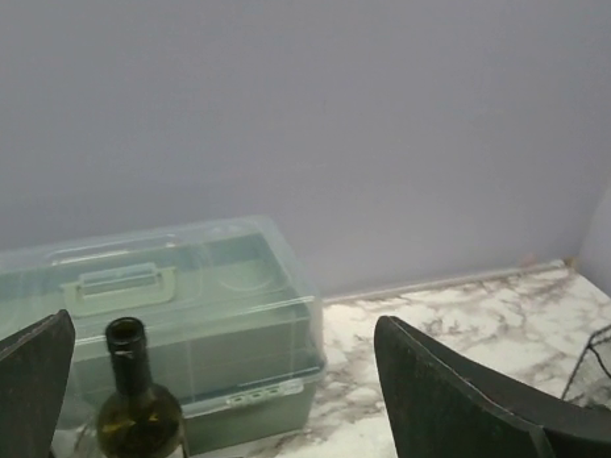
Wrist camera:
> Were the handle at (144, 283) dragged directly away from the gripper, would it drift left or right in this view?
Left.
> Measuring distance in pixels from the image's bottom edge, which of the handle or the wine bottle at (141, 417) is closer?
The wine bottle.
